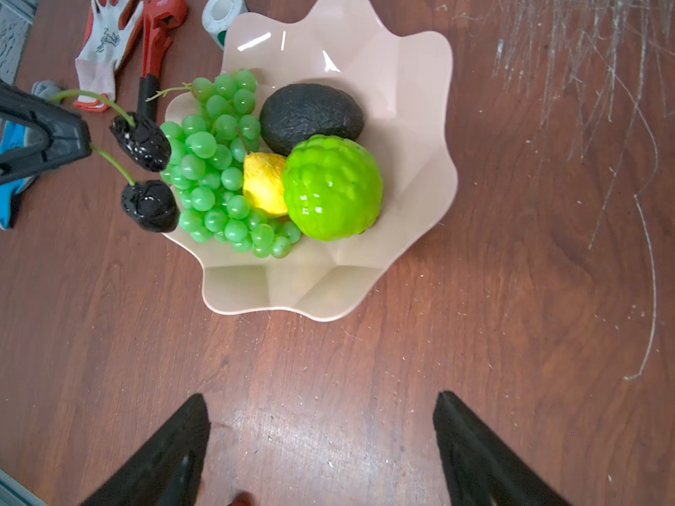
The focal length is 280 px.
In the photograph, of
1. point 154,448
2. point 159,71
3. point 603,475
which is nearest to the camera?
point 154,448

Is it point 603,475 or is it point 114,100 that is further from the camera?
point 114,100

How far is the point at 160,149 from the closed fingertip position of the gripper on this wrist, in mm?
135

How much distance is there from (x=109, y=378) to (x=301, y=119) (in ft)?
1.143

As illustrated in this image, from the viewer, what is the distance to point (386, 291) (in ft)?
0.799

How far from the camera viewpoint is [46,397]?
0.345 m

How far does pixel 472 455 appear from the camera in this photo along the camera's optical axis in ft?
0.246

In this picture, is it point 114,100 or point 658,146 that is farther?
point 114,100

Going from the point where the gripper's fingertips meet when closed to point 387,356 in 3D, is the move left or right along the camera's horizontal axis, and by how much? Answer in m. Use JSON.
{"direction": "right", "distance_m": 0.047}

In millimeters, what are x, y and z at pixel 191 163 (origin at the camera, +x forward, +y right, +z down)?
(208, -111, -63)

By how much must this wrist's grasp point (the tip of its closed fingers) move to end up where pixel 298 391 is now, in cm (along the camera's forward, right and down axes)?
(15.9, -2.9, 6.7)

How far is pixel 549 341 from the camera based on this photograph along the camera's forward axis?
209mm

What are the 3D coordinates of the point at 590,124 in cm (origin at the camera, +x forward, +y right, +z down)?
(22.0, 18.7, -9.0)

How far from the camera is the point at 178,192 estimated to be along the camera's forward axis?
0.238 metres

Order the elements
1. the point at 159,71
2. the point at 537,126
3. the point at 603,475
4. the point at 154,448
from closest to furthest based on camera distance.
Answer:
the point at 154,448, the point at 603,475, the point at 537,126, the point at 159,71

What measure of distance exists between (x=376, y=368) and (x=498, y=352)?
9.0cm

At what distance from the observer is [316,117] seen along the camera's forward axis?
0.221m

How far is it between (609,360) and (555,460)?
0.235 ft

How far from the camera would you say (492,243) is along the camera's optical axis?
22.7 cm

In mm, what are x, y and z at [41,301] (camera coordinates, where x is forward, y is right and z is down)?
(373, -415, 63)

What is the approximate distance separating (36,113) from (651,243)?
348 mm

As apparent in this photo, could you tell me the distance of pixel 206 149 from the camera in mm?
207

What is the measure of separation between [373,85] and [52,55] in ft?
1.933

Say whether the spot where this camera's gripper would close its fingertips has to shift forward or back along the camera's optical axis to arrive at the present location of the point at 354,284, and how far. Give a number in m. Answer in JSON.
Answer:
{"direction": "forward", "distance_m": 0.102}

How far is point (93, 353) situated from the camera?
1.088 ft

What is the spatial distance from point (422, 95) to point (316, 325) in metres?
0.193

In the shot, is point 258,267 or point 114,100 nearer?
point 258,267
